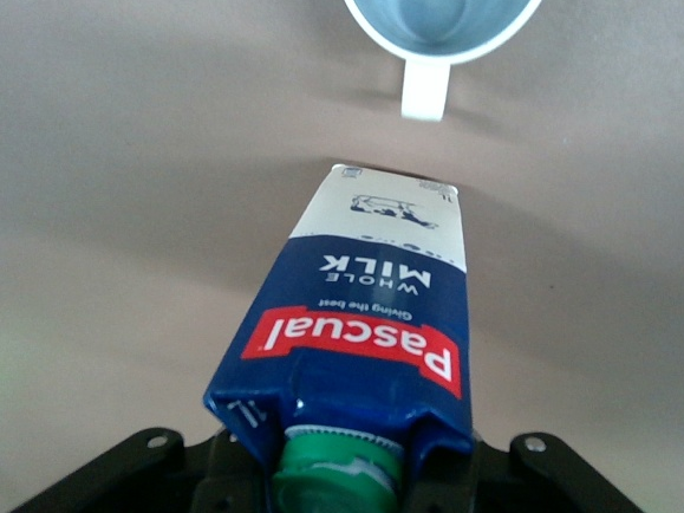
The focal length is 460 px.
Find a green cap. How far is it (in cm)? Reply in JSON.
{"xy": [339, 478], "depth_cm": 9.9}
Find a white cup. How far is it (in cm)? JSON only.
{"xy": [440, 11], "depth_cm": 24.6}
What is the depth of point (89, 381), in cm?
38.3
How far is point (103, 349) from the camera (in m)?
0.37
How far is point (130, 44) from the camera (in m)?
0.27
